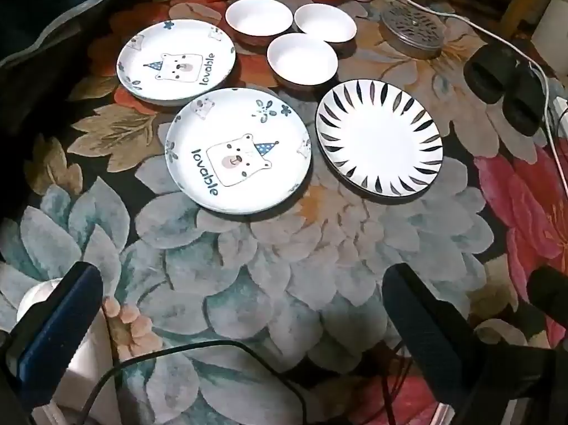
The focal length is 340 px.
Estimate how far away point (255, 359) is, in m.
0.339
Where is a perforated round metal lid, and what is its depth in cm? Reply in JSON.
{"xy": [415, 33], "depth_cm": 56.9}
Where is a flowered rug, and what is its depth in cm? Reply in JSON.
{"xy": [289, 284], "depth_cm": 38.2}
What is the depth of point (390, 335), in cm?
35.2
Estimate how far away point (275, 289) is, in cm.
37.9
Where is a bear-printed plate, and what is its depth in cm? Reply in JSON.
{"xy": [236, 148], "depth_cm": 46.0}
